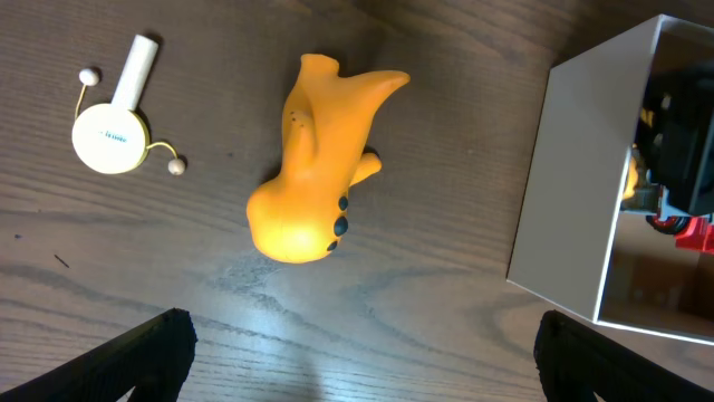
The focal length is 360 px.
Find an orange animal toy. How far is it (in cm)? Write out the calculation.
Position in the image: (298, 202)
Endpoints: (286, 262), (354, 76)
Apparent size = sqrt((354 - 286)^2 + (262 - 76)^2) = 198 px
True size ≈ 12.9 cm
Depth = focal length * true size / apparent size = 360 * 12.9 / 198 = 23.5 cm
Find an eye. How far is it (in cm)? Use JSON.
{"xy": [340, 223], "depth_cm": 23.5}
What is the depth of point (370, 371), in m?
0.303
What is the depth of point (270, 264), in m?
0.288
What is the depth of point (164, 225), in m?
0.276
